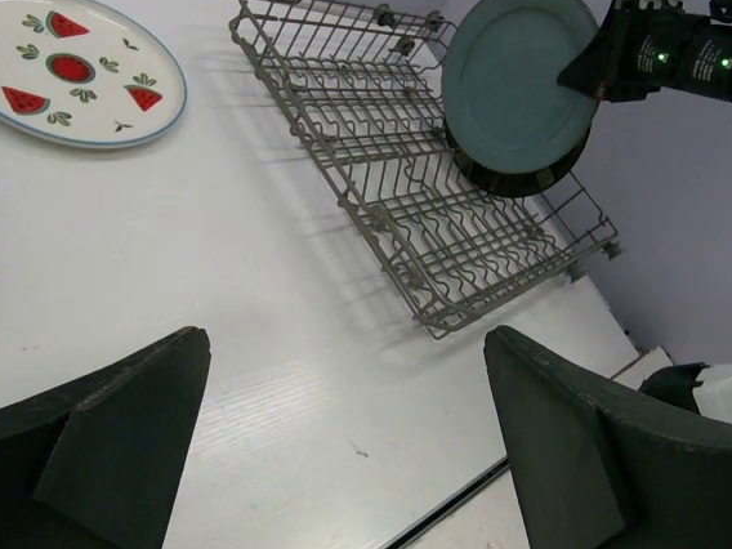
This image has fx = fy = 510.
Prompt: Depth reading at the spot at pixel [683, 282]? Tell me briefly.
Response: The camera is separated from the spot at pixel [683, 282] by 76 cm.

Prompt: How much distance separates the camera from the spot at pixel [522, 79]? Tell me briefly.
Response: The range from the camera to the spot at pixel [522, 79] is 61 cm.

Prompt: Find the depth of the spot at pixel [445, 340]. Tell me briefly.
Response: Along the camera's viewing axis, the spot at pixel [445, 340] is 56 cm out.

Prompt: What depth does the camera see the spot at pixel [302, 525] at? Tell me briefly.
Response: The camera sees the spot at pixel [302, 525] at a depth of 38 cm.

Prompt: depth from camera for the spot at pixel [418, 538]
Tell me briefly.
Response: Measured from the camera, the spot at pixel [418, 538] is 42 cm away.

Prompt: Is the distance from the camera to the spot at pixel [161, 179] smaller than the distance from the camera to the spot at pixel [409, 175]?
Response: yes

